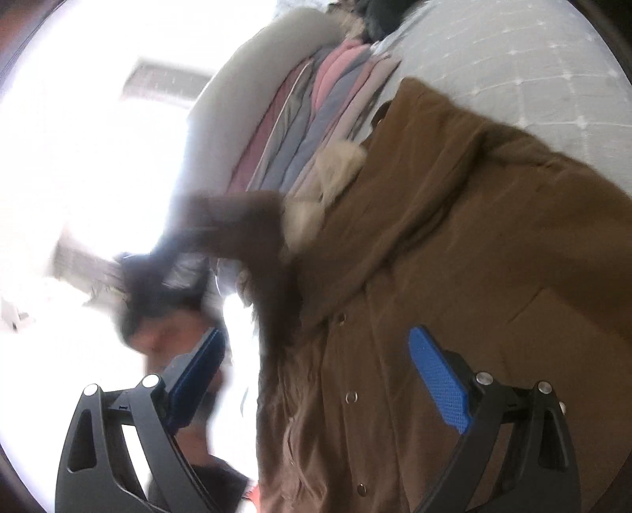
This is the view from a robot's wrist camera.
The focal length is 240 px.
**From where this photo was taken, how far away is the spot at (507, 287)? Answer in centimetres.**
15 centimeters.

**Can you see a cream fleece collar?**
Yes.

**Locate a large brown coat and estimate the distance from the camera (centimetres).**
(474, 256), 18 centimeters

